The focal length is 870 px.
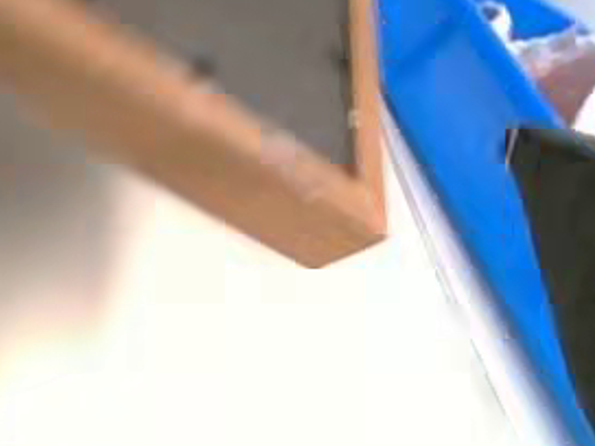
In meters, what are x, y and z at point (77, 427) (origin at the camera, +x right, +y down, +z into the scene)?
(-0.043, 0.040, 0.168)

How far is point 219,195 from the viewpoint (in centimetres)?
15.0

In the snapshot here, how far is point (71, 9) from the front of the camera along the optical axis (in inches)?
4.79

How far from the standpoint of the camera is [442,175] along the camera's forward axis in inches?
14.81

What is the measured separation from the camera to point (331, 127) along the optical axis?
0.573ft

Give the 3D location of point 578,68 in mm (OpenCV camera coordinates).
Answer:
(142, -80, 465)

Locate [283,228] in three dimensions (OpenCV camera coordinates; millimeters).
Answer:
(-3, 1, 160)

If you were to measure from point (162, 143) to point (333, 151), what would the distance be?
1.67 inches

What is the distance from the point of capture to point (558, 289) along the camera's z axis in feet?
0.318

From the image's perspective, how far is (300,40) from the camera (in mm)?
185

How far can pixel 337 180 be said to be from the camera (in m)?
0.160

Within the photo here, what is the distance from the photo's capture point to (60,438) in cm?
16.3

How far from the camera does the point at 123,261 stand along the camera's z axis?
20.2 cm
